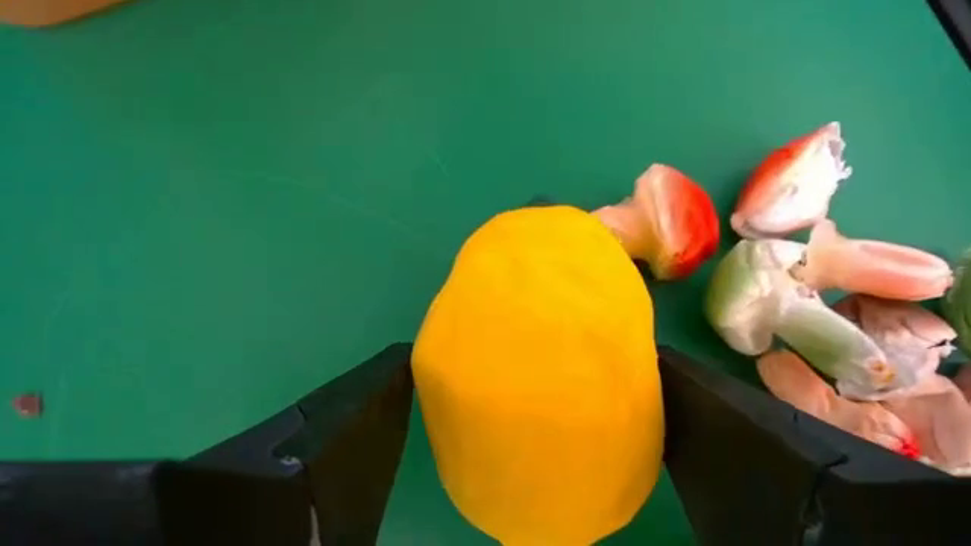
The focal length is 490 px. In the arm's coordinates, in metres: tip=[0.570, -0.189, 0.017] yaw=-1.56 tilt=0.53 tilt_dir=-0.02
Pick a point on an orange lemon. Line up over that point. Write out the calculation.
Orange lemon: pixel (539, 381)
Where the gripper would land: (535, 364)
Gap right in the picture ≈ -0.002 m
Gap up in the picture ≈ -0.003 m
Picture right, in the arm's axes = (cos(yaw), sin(yaw)) = (cos(-1.56), sin(-1.56)) = (0.011, -1.000)
Picture up, in the arm's axes = (-sin(yaw), cos(yaw)) = (1.000, 0.011)
Move = gap right × picture right + gap up × picture up = -0.002 × (0.011, -1.000) + (-0.003) × (1.000, 0.011) = (-0.003, 0.002) m
Target = tip + move = (0.570, -0.189) + (-0.003, 0.002) = (0.567, -0.187) m
Distance to move = √((-0.003)² + 0.002²) = 0.004 m
Lined up before moving (within 0.02 m)? 0.004 < 0.02, so yes
